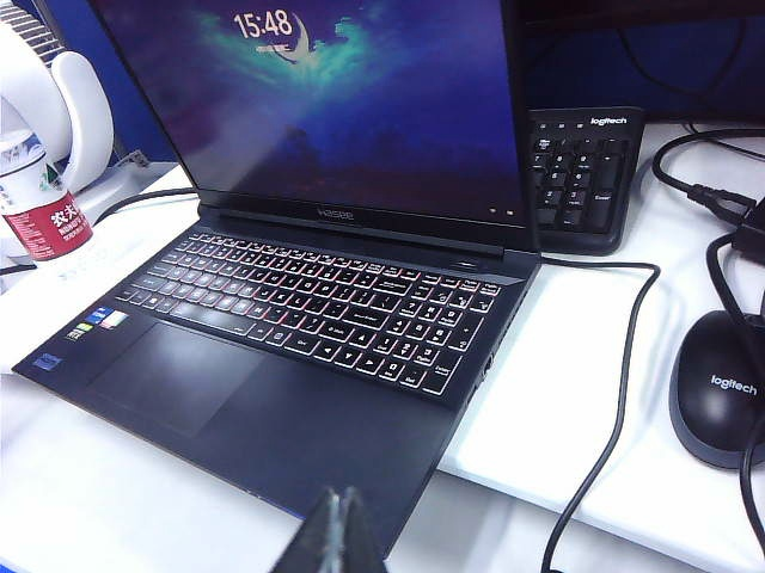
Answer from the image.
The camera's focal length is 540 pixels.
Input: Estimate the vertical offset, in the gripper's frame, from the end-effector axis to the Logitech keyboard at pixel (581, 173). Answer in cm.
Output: down by 7.5
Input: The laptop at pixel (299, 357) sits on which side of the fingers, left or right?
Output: left
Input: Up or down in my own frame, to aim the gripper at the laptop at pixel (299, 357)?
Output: down
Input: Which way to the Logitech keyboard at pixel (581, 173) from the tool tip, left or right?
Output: right
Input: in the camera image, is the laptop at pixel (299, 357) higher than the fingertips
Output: yes
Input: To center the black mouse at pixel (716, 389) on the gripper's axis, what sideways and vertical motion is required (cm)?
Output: right by 16.8, down by 10.4
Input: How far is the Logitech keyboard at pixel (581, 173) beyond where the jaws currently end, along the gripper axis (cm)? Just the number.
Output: 37.1
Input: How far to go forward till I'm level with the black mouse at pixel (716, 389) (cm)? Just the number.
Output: 14.5
